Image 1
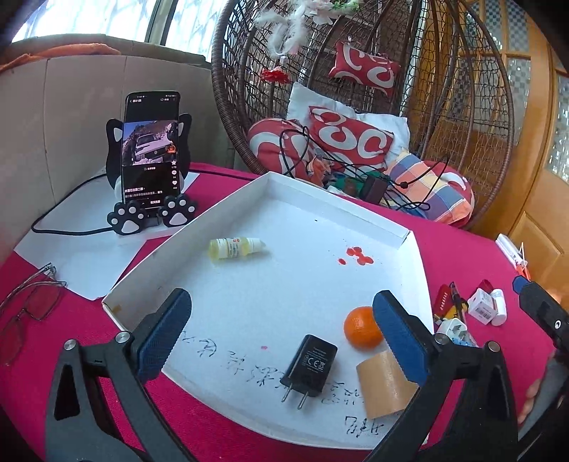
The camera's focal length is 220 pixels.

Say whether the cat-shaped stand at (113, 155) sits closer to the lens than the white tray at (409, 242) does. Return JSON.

{"value": true}

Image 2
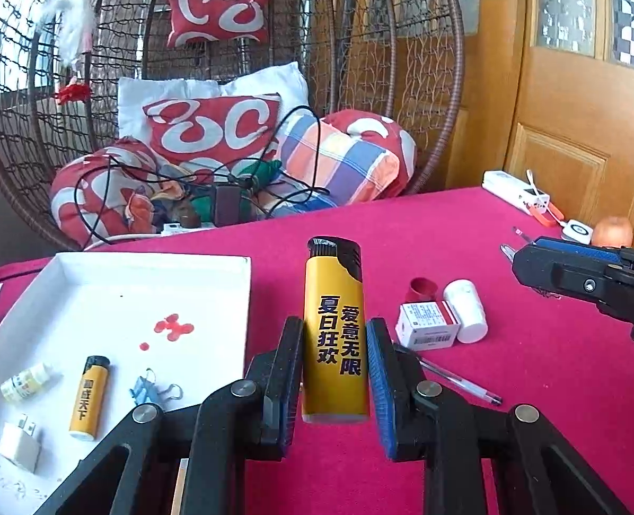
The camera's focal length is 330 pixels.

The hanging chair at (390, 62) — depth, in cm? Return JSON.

{"value_cm": 73.0}

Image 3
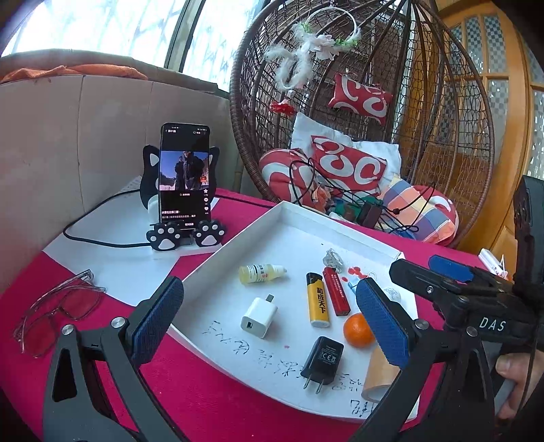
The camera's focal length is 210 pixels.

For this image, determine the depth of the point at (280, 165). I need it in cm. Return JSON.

{"value_cm": 50.0}

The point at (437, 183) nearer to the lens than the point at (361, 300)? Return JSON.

{"value": false}

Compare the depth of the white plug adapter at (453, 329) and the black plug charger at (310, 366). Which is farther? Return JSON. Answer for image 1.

{"value": "white plug adapter"}

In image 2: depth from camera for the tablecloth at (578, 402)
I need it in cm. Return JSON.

{"value_cm": 20.9}

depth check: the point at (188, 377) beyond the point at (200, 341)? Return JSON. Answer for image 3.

{"value": false}

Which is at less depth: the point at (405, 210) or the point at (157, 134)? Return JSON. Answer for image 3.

{"value": "point at (157, 134)"}

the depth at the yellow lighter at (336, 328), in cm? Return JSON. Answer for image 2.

{"value_cm": 12.0}

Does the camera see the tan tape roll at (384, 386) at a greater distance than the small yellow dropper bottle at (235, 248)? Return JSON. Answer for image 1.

{"value": false}

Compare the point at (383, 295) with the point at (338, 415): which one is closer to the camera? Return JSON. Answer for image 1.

{"value": "point at (383, 295)"}

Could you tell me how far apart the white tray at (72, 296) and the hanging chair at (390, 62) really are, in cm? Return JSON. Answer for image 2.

{"value_cm": 84.7}

